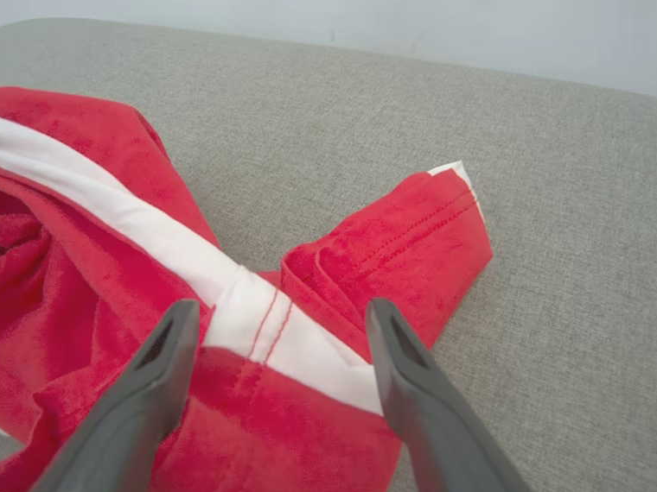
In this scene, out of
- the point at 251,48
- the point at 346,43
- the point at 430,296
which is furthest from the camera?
the point at 346,43

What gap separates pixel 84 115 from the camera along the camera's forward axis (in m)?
0.163

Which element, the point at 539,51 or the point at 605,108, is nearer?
the point at 605,108

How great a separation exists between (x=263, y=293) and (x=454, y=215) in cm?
9.1

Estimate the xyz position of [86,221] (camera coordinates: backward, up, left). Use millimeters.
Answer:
(-136, 8, 81)

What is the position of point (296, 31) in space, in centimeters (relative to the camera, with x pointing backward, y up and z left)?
(-53.1, 26.5, 4.0)

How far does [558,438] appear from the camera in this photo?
0.139 metres

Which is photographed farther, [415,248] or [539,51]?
[539,51]

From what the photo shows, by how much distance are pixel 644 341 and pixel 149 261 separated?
176mm

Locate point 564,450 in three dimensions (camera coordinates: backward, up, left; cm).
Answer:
(-13.7, -6.6, -7.5)

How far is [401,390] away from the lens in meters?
0.080

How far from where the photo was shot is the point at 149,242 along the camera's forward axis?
0.418 feet

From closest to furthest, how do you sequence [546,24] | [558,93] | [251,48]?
[558,93] → [251,48] → [546,24]

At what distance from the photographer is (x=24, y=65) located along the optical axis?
1.179ft

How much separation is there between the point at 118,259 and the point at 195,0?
552 mm

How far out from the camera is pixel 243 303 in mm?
114

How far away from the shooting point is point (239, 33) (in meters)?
0.565

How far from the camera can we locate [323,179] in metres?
0.222

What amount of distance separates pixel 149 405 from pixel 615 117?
29.1 centimetres

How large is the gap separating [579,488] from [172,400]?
12.7 centimetres

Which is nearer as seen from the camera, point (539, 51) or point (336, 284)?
point (336, 284)

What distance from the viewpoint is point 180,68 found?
12.75 inches

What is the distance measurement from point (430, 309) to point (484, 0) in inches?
15.53
